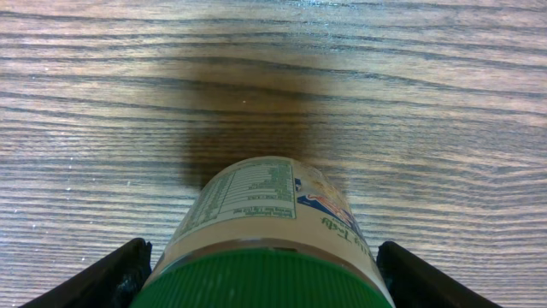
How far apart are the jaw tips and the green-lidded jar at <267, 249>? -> Close to 0.037 metres.
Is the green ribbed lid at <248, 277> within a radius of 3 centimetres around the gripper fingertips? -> No.
